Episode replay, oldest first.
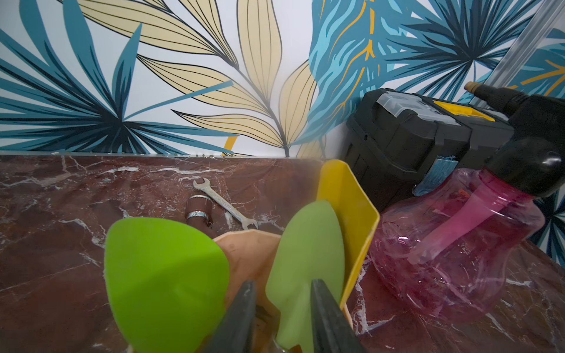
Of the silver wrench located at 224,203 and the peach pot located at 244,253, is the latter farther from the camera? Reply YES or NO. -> NO.
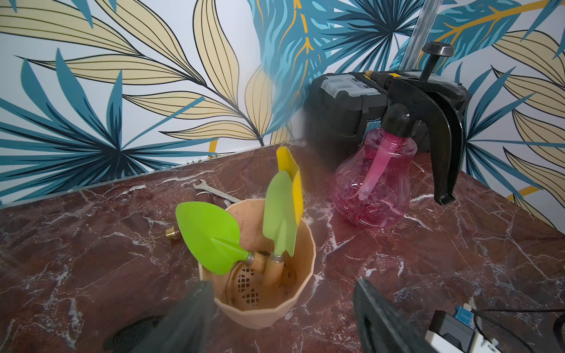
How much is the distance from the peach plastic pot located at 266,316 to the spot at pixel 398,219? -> Approx. 32.7 cm.
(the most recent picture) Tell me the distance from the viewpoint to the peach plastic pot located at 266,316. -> Approx. 19.8 cm.
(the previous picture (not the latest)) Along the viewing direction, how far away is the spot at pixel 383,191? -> Approx. 37.2 cm.
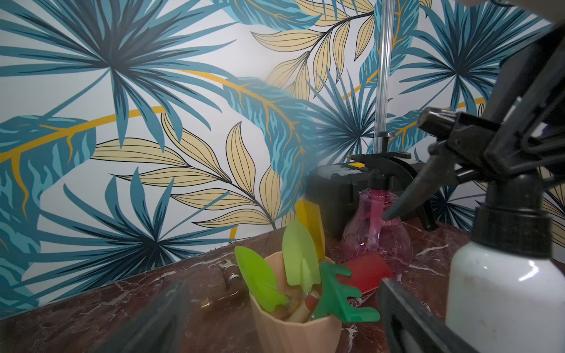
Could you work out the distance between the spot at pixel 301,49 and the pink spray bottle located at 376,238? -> Approx. 58.6 cm.
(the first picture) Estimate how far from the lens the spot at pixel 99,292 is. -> Approx. 22.3 cm.
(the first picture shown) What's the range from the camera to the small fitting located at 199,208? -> Approx. 29.1 cm.
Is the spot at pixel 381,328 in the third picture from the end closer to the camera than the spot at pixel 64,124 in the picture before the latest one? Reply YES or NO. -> YES.
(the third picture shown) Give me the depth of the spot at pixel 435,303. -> Approx. 38.2 cm.
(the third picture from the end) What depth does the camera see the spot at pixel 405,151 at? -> Approx. 32.3 cm.
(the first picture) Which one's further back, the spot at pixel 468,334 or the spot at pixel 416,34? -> The spot at pixel 416,34.
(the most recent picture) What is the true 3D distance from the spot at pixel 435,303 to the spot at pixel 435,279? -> Approx. 7.4 cm.
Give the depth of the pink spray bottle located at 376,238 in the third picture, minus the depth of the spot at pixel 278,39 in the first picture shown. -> 7.0 cm.
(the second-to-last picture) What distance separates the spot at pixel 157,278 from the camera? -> Approx. 31.7 cm.
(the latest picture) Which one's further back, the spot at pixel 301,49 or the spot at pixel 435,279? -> The spot at pixel 301,49.
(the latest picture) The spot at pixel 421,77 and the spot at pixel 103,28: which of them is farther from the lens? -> The spot at pixel 421,77.
